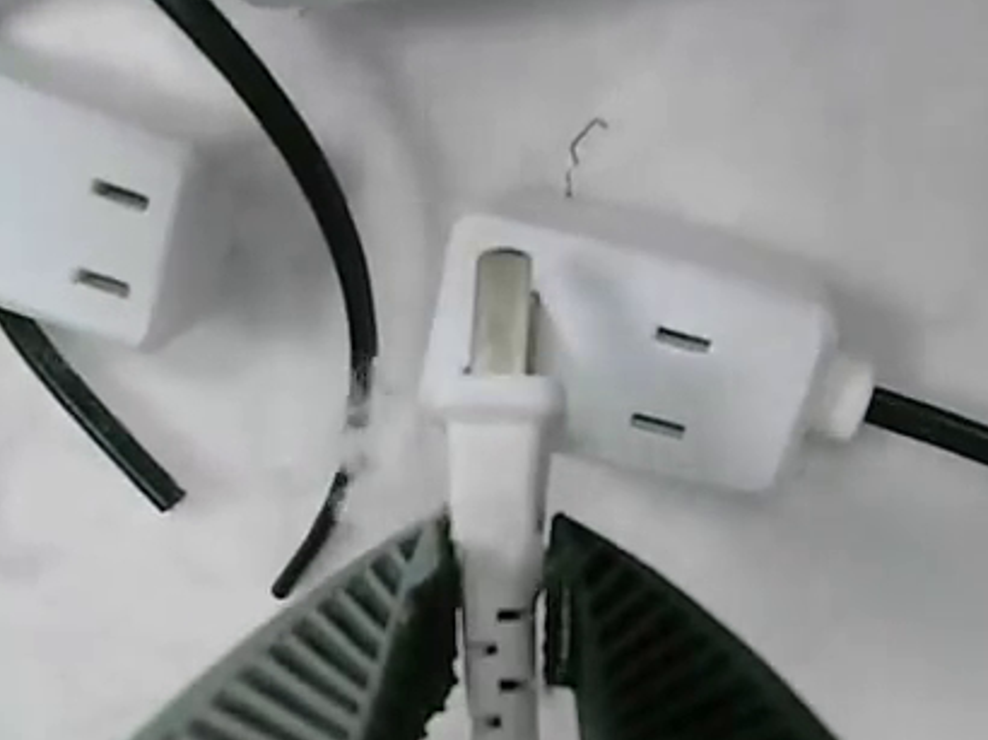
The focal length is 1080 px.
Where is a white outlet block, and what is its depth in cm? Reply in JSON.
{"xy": [687, 343], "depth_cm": 14.0}
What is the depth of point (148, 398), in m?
0.18
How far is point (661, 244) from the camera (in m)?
0.14
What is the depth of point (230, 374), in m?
0.17
